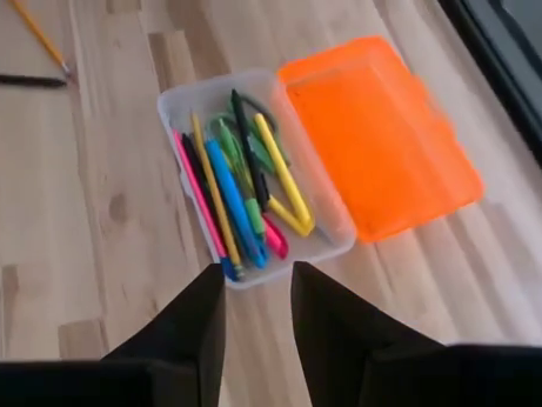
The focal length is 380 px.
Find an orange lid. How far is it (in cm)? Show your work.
Location: (402, 174)
Opposite edges: (339, 47), (425, 221)
Apparent span = √((425 − 339)² + (221 − 47)²) = 194 px
True span ≈ 21.4 cm
Distance = focal length × true span / apparent span = 380 × 21.4 / 194 = 41.9 cm
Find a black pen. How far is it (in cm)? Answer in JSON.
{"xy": [258, 178], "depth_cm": 37.8}
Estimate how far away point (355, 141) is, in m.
0.420
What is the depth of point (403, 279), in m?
0.374
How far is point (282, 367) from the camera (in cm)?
33.5
